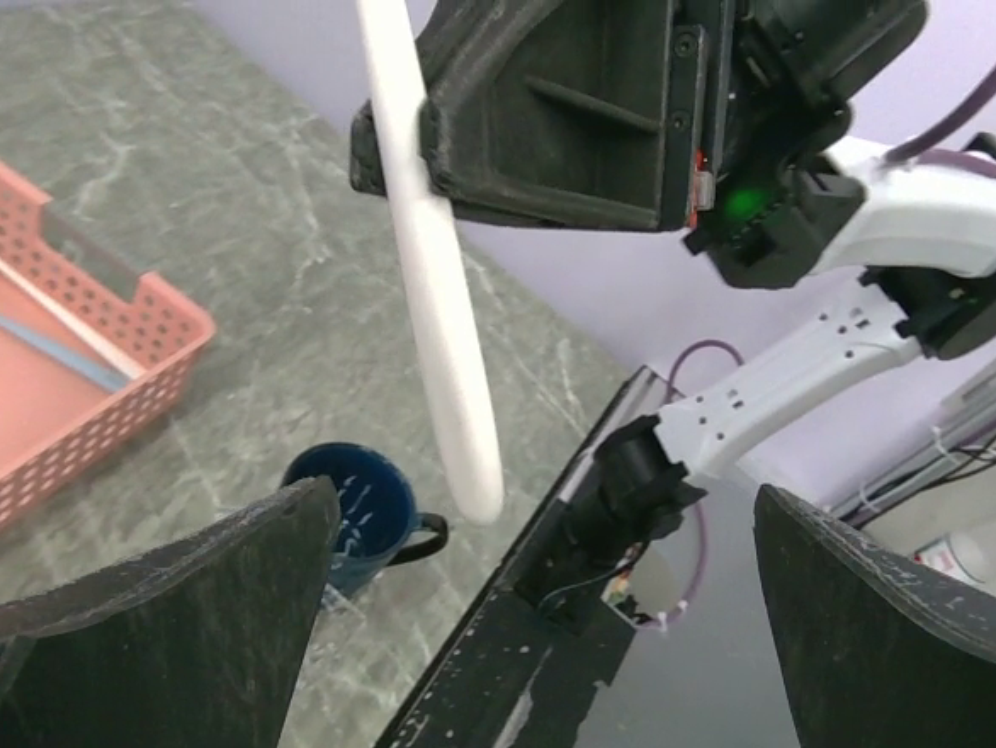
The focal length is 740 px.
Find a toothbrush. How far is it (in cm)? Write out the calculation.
Location: (432, 272)
Endpoints: (401, 266), (461, 254)
Apparent span = sqrt((461 - 401)**2 + (266 - 254)**2) = 61 px
True span ~ 1.1 cm
Distance from the camera = focal length * true span / apparent span = 740 * 1.1 / 61 = 13.3 cm
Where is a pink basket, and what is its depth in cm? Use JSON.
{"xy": [109, 408], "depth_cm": 43.8}
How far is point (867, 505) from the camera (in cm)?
84.7
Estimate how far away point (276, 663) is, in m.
0.120
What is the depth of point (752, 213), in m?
0.297
